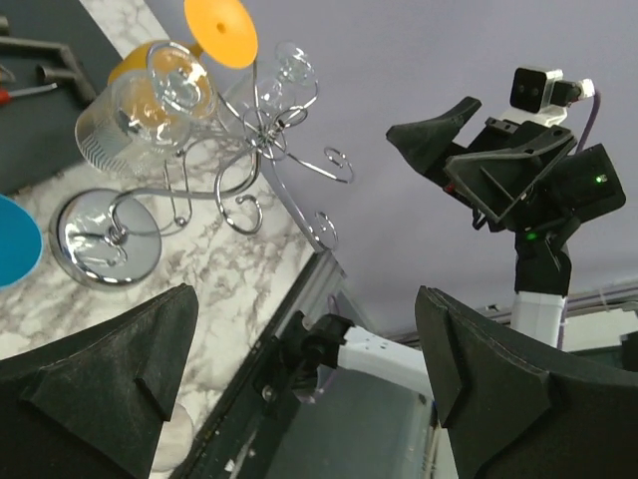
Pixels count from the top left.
To reach the blue cup located at (21,237), the hand has to go left.
The camera is separated from the blue cup located at (21,237) by 0.341 m.
